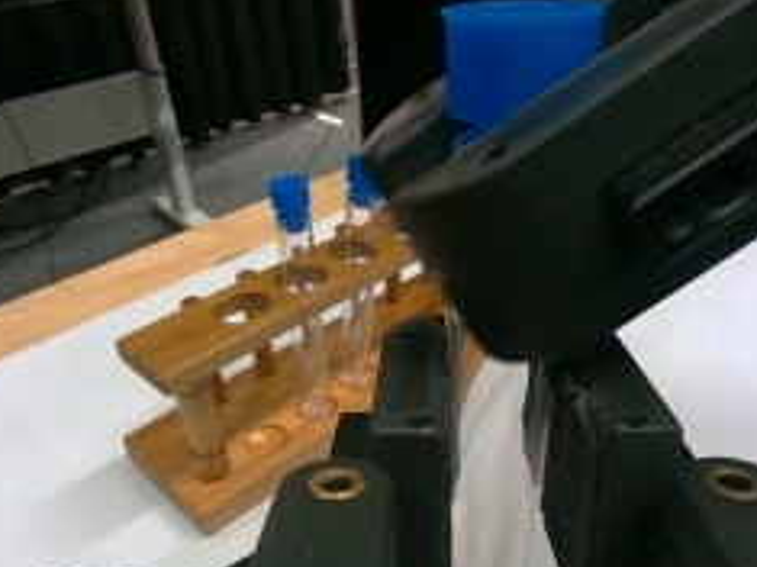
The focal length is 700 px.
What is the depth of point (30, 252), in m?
1.785
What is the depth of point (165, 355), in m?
0.253
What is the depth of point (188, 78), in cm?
222.7
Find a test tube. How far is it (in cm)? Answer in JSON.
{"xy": [288, 188], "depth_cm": 27.6}
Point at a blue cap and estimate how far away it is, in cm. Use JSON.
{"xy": [520, 40], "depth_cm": 6.4}
